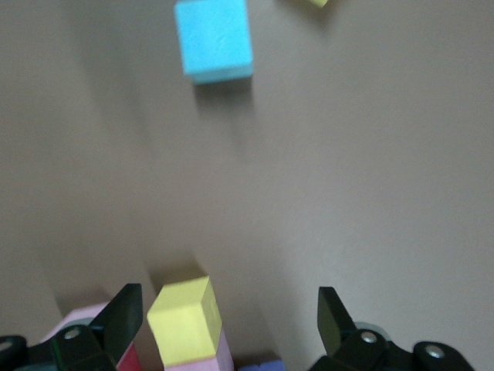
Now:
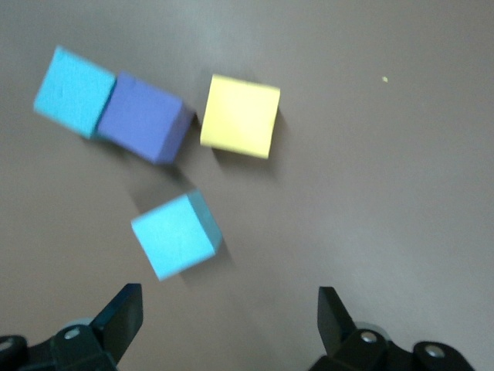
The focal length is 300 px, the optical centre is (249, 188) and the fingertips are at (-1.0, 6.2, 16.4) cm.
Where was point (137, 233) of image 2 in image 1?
[179, 15]
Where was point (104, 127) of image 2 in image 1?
out of view
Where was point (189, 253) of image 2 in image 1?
[226, 57]
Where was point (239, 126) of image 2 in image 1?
out of view
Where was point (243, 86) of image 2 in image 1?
out of view
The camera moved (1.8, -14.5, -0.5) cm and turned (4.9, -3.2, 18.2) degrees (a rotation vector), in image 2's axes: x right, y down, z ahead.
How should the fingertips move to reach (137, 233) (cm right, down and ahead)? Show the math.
Same point in image 1: (179, 15)
Lens distortion: small
Corrected for the turn = (179, 15) rotated by (-4.9, 3.2, -18.2) degrees = (155, 75)
Disparity in y = 75 - 233 = -158 px
Pixels from centre = 75 - 188 = -113 px
Depth = (focal length * move down - pixels from centre * move ahead) / disparity = (300 * (-14.5) - (-113) * (-0.5)) / (-158) = (-4350 - 56.5) / (-158) = -4406.5 / (-158) = 27.9 cm
Right of the camera = (x - centre x) * depth / focal length = (137 - 249) * 27.9 / 300 = -10.4 cm
Down from the camera = (y - centre y) * depth / focal length = (233 - 188) * 27.9 / 300 = 4.2 cm
Offset = (right, down, depth) - fingertips = (-10.4, 4.2, 27.9) - (-1.0, 6.2, 16.4) = (-9.4, -2.0, 11.5) cm
Would closing now pinch that exact spot? no
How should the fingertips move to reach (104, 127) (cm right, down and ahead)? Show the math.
Same point in image 1: out of view, so can't triangulate
Depth by eye ~ 26.9 cm
Right of the camera = (x - centre x) * depth / focal length = (104 - 249) * 26.9 / 300 = -13.0 cm
Down from the camera = (y - centre y) * depth / focal length = (127 - 188) * 26.9 / 300 = -5.5 cm
Offset = (right, down, depth) - fingertips = (-13.0, -5.5, 26.9) - (-1.0, 6.2, 16.4) = (-12.0, -11.7, 10.5) cm
Would closing now pinch that exact spot? no
